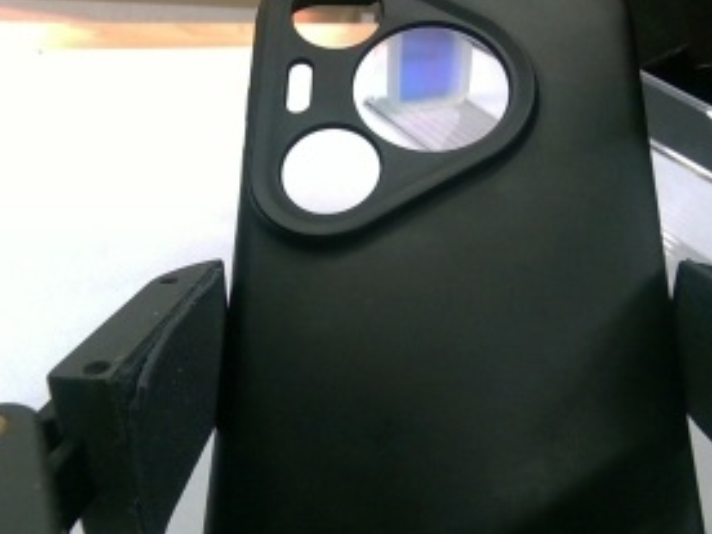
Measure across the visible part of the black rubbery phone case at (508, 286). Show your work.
Physical size ≈ 6.7 cm
Opposite edges: (233, 286), (664, 286)
Size in the image = 664 - 233 = 431 px
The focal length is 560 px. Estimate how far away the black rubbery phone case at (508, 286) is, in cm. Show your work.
Distance = focal length × physical size / size in the image = 560 × 6.7 / 431 = 8.7 cm
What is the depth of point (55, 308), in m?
0.188
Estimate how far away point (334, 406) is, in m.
0.080
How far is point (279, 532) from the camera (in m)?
0.076
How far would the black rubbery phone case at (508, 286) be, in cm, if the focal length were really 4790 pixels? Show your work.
Distance = focal length × physical size / size in the image = 4790 × 6.7 / 431 = 74.5 cm
